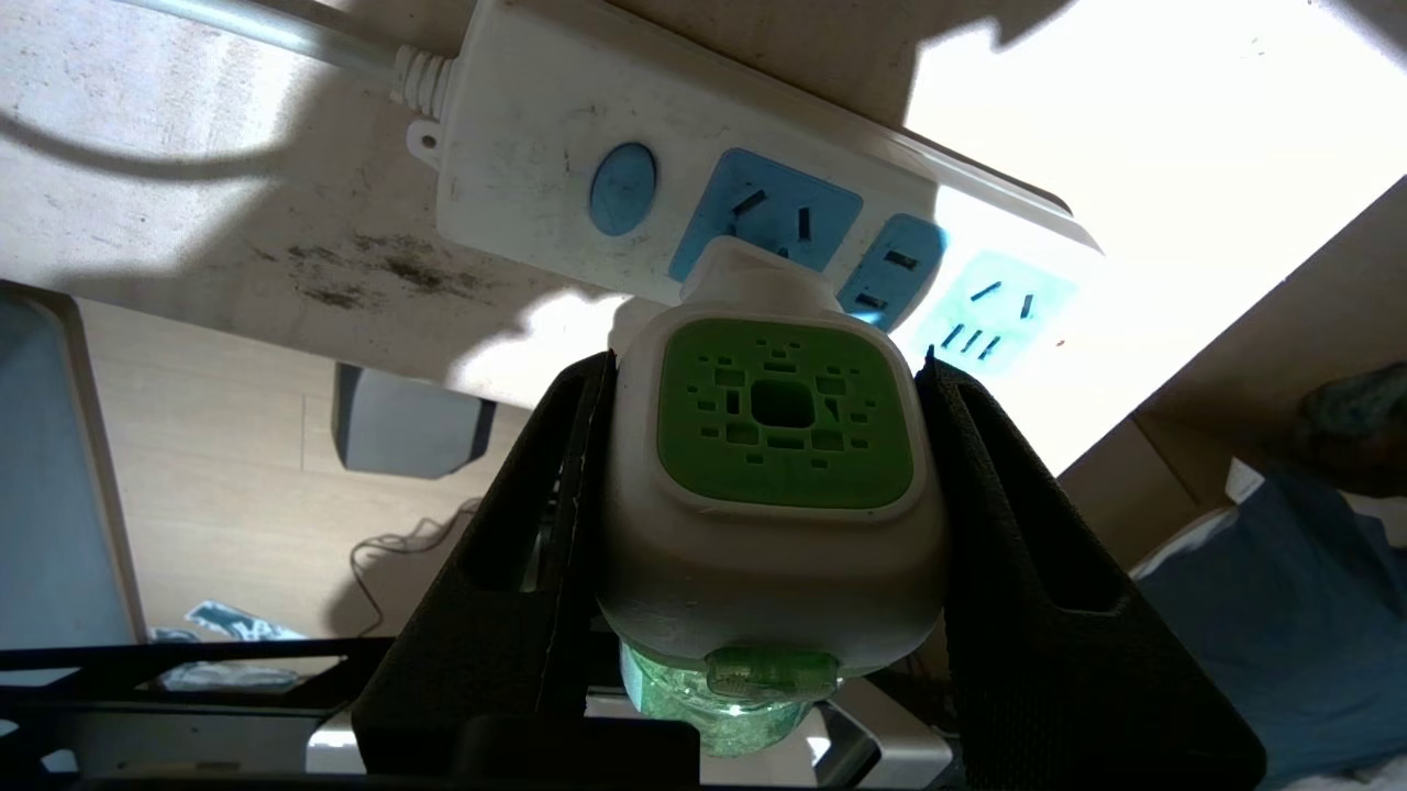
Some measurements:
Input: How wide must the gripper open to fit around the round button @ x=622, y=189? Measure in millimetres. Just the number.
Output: 13
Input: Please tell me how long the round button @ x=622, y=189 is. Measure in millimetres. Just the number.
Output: 21
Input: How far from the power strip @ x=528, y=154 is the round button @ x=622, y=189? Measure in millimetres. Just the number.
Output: 21
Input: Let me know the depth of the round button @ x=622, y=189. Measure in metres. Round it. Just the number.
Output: 0.16
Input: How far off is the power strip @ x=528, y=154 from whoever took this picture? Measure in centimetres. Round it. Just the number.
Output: 15
